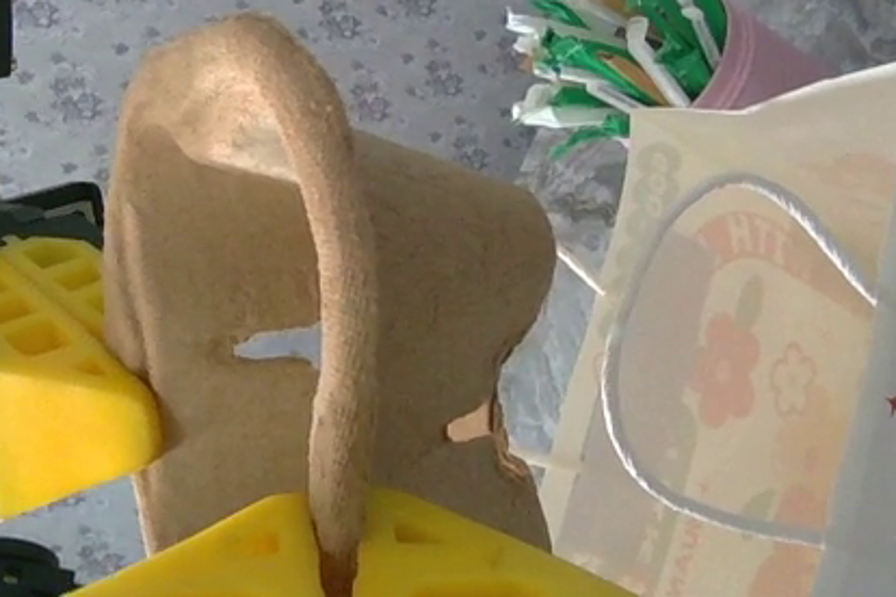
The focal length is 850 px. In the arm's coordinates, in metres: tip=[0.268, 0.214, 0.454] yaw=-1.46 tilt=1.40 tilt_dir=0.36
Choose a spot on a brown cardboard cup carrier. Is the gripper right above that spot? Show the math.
Brown cardboard cup carrier: at (262, 217)
Spot straight below the gripper: right of the image
Offset right in the image ~ 0.010 m (measured in the arm's xy plane; from this camera angle, the point appears left of the landing spot)
Offset up in the image ~ 0.033 m
Image right, in the arm's axes = (cos(yaw), sin(yaw)) = (cos(-1.46), sin(-1.46)) = (0.111, -0.994)
Image up, in the arm's axes = (-sin(yaw), cos(yaw)) = (0.994, 0.111)
Move = offset right * image right + offset up * image up = 0.010 * (0.111, -0.994) + 0.033 * (0.994, 0.111) = (0.034, -0.006) m
Goal = tip + move = (0.268, 0.214) + (0.034, -0.006) = (0.302, 0.208) m
Length of the move = sqrt(0.034**2 + (-0.006)**2) = 0.035 m
Lined up (within 0.02 m)? 0.035 >= 0.02, so no
